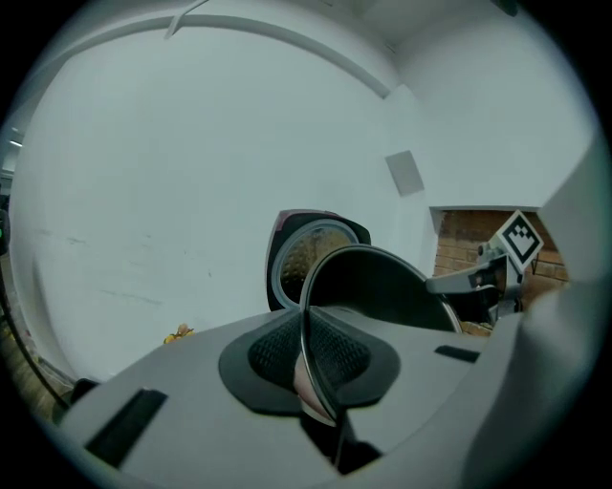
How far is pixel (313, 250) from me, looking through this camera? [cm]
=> It's roughly 30.0cm from the lens.
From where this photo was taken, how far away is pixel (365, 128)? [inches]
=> Somewhere near 22.4in.
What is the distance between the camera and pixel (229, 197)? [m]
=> Looks like 0.380m.
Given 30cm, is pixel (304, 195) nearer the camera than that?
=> No.
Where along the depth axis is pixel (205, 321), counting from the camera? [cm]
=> 37.4cm, roughly.
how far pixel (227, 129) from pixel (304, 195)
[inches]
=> Around 13.0in, point to point.
